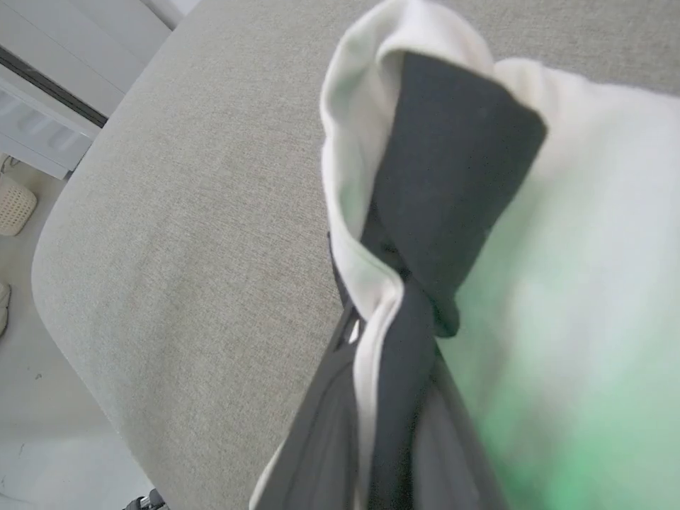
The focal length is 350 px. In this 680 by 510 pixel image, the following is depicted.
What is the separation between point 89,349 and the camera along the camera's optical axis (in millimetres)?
295

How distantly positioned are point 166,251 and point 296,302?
0.133 meters

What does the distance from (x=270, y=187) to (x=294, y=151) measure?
28 millimetres

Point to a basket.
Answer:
(0,205)

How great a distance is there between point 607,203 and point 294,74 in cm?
23.8

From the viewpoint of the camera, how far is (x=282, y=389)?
172mm

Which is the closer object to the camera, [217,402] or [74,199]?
[217,402]

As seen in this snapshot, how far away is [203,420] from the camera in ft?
0.642

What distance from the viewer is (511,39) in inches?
7.36

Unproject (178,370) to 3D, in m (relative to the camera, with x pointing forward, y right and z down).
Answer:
(0.220, -0.096, 0.069)

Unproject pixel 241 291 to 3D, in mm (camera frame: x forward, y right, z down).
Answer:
(208, -56, 21)

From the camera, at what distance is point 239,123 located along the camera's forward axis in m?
0.274

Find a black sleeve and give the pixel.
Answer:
(455, 162)

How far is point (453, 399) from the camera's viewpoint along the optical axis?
65 mm

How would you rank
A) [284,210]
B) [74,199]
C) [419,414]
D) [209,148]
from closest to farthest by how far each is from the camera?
[419,414] → [284,210] → [209,148] → [74,199]

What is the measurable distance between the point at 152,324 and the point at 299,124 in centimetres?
16.8

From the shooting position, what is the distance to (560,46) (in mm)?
169

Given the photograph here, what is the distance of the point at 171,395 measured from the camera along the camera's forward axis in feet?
0.719

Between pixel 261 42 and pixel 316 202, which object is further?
pixel 261 42
